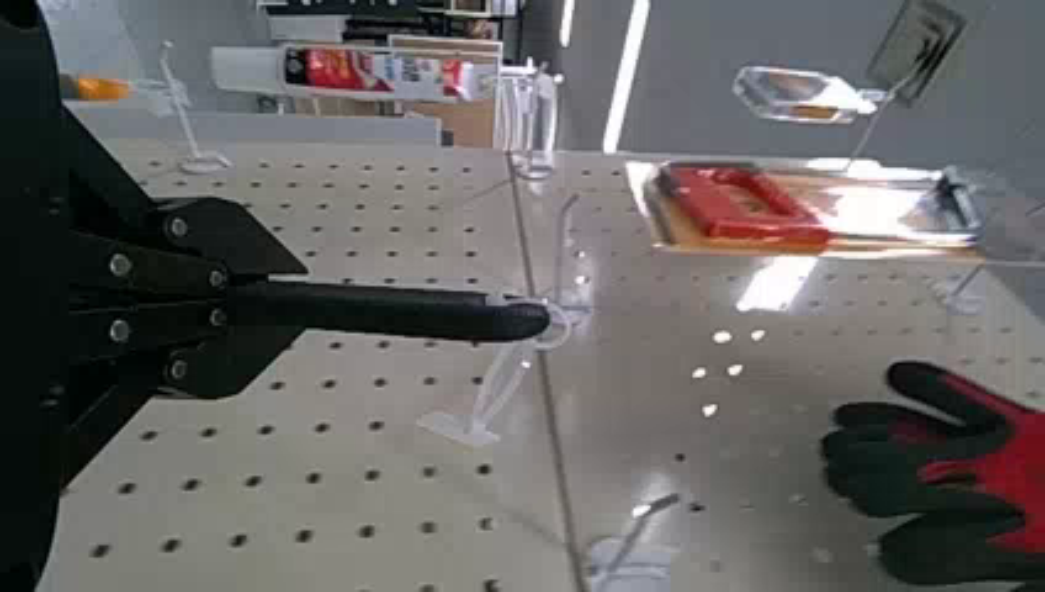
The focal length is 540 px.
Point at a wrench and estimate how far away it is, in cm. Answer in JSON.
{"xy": [407, 316], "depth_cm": 11.2}
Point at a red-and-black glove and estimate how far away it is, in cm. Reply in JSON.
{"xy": [950, 469], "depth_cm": 21.6}
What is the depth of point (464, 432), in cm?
29.7
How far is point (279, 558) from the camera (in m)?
0.24
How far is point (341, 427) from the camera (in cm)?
29.1
